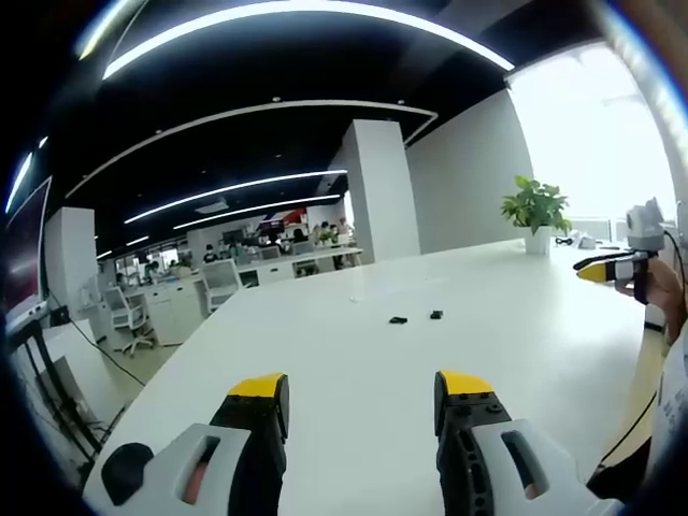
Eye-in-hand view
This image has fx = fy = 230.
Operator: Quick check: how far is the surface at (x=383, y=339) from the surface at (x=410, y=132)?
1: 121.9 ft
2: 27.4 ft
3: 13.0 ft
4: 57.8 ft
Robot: 3: 13.0 ft
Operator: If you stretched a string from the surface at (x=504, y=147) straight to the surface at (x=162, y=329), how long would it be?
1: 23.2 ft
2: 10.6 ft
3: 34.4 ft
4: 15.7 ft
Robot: 4: 15.7 ft
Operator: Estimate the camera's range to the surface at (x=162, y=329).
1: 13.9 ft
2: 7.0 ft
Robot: 2: 7.0 ft
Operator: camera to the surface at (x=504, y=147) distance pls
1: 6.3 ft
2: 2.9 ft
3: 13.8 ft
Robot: 1: 6.3 ft
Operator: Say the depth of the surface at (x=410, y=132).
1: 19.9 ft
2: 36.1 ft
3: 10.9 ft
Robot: 3: 10.9 ft
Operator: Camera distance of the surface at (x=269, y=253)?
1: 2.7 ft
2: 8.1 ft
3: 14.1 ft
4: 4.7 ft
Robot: 3: 14.1 ft
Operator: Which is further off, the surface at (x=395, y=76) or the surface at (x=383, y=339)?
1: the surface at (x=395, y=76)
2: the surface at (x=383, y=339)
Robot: 1: the surface at (x=395, y=76)
